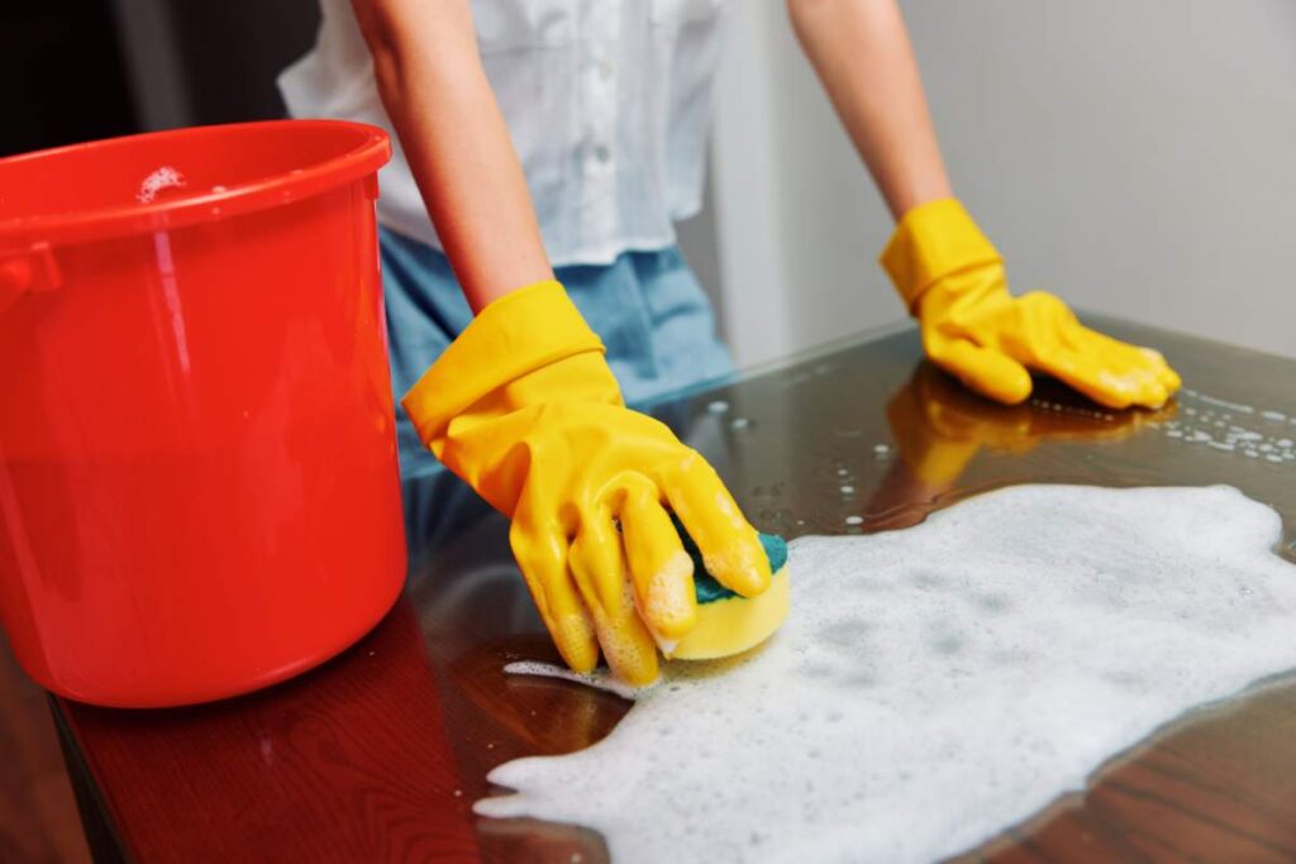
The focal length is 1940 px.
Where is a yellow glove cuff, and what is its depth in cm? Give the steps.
Pixel: (499, 354)
Opposite edges: (409, 414), (575, 305)
Span in pixels = √((575 − 409)² + (414 − 305)²) = 199 px
True span ≈ 12.6 cm
Distance from the camera = focal length × true span / span in pixels = 1940 × 12.6 / 199 = 122.8 cm
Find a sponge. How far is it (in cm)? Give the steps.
Pixel: (733, 607)
Opposite edges: (685, 658), (787, 544)
Span in pixels = √((787 − 685)² + (658 − 544)²) = 153 px
True span ≈ 8.7 cm
Distance from the camera = focal length × true span / span in pixels = 1940 × 8.7 / 153 = 110.3 cm
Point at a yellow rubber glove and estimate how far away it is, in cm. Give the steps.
Pixel: (581, 482)
Opposite edges: (472, 323), (686, 630)
Span in pixels = √((686 − 472)² + (630 − 323)²) = 374 px
True span ≈ 22.3 cm
Distance from the camera = focal length × true span / span in pixels = 1940 × 22.3 / 374 = 115.7 cm
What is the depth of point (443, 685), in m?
1.14
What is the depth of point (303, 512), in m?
1.11
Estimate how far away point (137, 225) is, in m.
1.00
